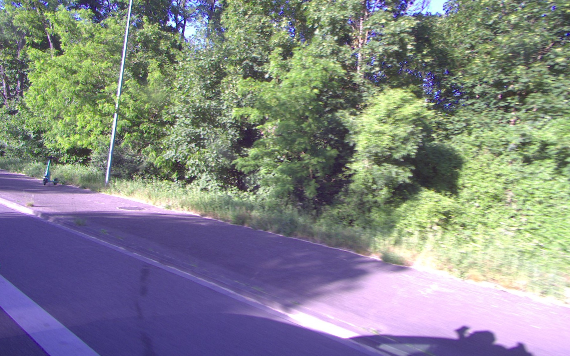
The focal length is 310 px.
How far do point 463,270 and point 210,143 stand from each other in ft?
30.7

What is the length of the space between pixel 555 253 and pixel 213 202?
868cm

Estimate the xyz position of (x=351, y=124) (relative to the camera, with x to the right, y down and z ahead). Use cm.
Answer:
(192, -147, 884)

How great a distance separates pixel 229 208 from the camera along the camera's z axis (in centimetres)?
959

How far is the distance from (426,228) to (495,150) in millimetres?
4471

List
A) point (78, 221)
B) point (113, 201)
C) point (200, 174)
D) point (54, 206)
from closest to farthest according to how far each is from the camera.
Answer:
point (78, 221)
point (54, 206)
point (113, 201)
point (200, 174)

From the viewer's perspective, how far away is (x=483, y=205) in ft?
29.5

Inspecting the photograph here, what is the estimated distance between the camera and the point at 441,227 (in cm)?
778

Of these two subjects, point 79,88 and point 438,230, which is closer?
point 438,230

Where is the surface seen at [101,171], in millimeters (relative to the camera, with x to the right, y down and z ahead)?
(-8769, -275, 14800)

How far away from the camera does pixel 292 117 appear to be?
29.0 feet

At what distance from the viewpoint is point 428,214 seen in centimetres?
740

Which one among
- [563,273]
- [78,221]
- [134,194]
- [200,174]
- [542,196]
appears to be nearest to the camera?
[563,273]

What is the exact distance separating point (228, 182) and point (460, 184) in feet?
27.8

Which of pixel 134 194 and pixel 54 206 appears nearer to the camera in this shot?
pixel 54 206

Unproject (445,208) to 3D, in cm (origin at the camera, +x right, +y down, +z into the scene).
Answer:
(418, 77, 794)

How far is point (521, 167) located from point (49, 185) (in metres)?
17.7

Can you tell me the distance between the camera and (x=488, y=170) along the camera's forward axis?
948 cm

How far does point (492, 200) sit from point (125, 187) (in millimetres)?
12835

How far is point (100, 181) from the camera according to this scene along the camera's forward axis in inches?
533

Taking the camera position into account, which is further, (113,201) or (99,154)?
(99,154)

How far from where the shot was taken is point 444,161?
31.8 ft

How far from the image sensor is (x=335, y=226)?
8.14m
